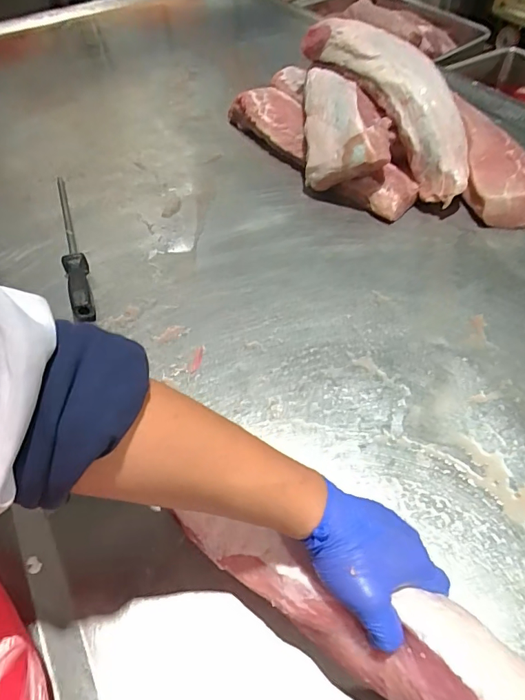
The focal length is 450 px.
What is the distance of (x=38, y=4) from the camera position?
1.639m

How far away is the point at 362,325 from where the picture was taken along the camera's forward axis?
2.073 ft

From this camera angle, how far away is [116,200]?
849mm

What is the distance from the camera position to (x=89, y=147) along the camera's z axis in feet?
3.410

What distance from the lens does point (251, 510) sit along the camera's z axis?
31.8 cm

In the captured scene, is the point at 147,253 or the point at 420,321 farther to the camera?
the point at 147,253

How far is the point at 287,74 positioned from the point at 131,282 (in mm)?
676

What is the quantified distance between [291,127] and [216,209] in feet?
0.890

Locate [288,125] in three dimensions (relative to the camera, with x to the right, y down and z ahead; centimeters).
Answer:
(5.4, -46.4, 94.0)

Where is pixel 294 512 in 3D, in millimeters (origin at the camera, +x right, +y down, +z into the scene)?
(22, 114, 318)

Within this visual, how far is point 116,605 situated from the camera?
1.400 ft

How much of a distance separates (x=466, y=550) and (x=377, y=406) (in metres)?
0.178

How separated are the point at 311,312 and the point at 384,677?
1.438 feet

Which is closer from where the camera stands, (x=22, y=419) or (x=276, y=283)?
(x=22, y=419)

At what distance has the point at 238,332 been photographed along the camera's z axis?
636 mm

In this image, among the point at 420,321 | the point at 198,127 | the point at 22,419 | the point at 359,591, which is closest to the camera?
the point at 22,419

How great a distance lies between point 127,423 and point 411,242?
2.062ft

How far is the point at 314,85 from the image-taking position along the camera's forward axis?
88.4 cm

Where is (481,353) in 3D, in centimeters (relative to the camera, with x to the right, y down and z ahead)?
(28.5, 0.5, 59.1)

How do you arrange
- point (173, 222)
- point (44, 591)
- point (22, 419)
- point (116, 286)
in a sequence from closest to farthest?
1. point (22, 419)
2. point (44, 591)
3. point (116, 286)
4. point (173, 222)

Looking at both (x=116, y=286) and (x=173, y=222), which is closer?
(x=116, y=286)

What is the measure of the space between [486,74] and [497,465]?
170.3 centimetres

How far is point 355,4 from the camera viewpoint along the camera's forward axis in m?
2.036
